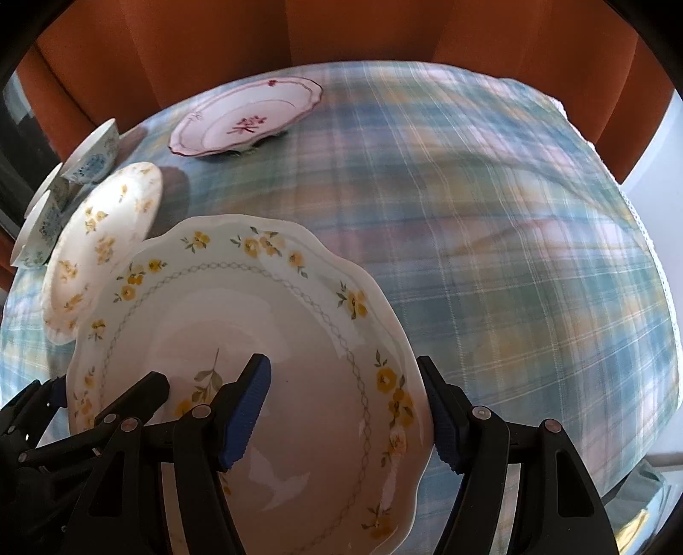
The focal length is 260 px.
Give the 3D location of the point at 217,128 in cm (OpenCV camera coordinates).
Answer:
(-14.5, -19.6, 24.4)

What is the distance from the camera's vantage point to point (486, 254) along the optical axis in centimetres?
16.2

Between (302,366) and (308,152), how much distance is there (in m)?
0.191

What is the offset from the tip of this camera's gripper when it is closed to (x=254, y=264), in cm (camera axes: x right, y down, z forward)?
(-4.5, -5.1, 0.2)

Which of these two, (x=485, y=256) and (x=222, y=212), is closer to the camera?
(x=485, y=256)

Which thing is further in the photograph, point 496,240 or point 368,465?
point 496,240

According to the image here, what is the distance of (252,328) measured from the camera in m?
0.130

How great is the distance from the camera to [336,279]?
0.368 feet

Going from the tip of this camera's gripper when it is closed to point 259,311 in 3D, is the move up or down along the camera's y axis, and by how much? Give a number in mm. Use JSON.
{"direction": "up", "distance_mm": 27}

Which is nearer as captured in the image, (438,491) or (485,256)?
(438,491)

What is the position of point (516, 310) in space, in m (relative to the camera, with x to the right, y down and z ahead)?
(0.117, 0.012, 0.146)

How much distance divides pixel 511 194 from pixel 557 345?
0.130 m

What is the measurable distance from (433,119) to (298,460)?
32.5cm

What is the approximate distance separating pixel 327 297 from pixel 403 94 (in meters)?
0.310

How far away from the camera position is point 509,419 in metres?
0.121

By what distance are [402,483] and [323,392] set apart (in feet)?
0.176

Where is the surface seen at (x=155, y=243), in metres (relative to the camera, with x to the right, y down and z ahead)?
(-0.110, -0.030, 0.128)

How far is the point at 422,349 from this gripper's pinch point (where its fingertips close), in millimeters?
49

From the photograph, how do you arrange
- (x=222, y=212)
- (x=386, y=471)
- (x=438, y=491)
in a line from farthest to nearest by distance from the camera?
(x=222, y=212) > (x=438, y=491) > (x=386, y=471)

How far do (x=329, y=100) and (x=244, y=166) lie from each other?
149 mm

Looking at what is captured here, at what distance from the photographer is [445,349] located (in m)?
0.142

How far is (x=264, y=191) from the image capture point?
199 millimetres

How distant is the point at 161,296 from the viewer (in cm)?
13.3

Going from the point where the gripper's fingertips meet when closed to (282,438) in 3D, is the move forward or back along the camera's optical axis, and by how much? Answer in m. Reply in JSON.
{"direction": "back", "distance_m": 0.020}

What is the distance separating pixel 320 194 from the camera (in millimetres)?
192

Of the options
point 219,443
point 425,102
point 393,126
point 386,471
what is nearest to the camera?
point 219,443

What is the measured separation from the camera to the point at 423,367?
0.099 metres
